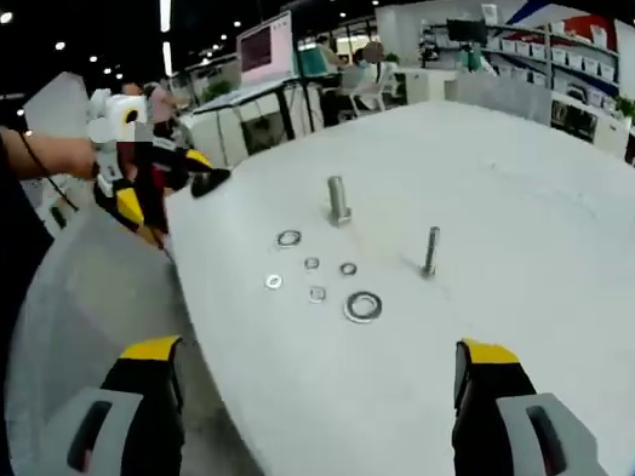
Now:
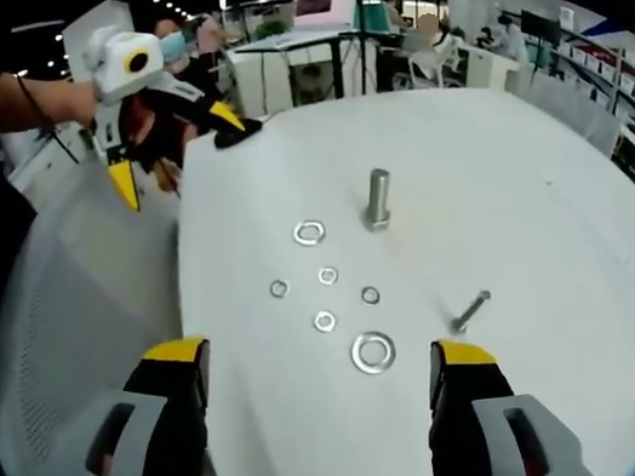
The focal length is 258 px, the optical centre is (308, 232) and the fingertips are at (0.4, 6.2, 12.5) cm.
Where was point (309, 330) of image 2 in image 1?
[304, 304]
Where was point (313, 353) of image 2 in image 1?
[311, 320]
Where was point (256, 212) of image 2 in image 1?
[239, 234]
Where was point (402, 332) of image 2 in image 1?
[383, 288]
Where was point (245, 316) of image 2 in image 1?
[247, 310]
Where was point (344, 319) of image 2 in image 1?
[331, 289]
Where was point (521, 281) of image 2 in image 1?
[478, 236]
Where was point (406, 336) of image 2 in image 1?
[387, 290]
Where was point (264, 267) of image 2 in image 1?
[255, 271]
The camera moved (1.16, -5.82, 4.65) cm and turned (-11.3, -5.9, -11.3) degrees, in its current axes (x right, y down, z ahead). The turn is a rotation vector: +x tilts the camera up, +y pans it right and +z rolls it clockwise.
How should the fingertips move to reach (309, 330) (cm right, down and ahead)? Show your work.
Same point in image 1: (304, 304)
Lens distortion: small
Corrected for the turn = (304, 304) rotated by (11.3, 5.9, 11.3) degrees = (322, 252)
Disparity in y = 252 − 330 = -78 px
Pixels from centre = 252 − 232 = 20 px
Depth = (focal length × move down − pixels from centre × move ahead) ÷ disparity = (258 × (-5.82) − 20 × 4.65) ÷ (-78) = (-1501.56 − 93) ÷ (-78) = -1594.56 ÷ (-78) = 20.4 cm
Right of the camera ≈ 0.1 cm
Down from the camera ≈ 8.2 cm
From the fingertips = (right, down, depth) − fingertips = (0.1, 8.2, 20.4) − (0.4, 6.2, 12.5) = (-0.3, 2.0, 7.9) cm
If I closed now, would that point be between the fingertips? no
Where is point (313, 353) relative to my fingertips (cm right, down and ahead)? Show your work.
Same point in image 1: (311, 320)
Lens distortion: small
Corrected for the turn = (311, 320) rotated by (11.3, 5.9, 11.3) degrees = (325, 268)
Disparity in y = 268 − 353 = -85 px
Pixels from centre = 268 − 232 = 36 px
Depth = (focal length × move down − pixels from centre × move ahead) ÷ disparity = (258 × (-5.82) − 36 × 4.65) ÷ (-85) = (-1501.56 − 167.4) ÷ (-85) = -1668.96 ÷ (-85) = 19.6 cm
Right of the camera ≈ 0.4 cm
Down from the camera ≈ 10.0 cm
From the fingertips = (right, down, depth) − fingertips = (0.4, 10.0, 19.6) − (0.4, 6.2, 12.5) = (0.0, 3.8, 7.1) cm
If I closed now, would that point be between the fingertips? no
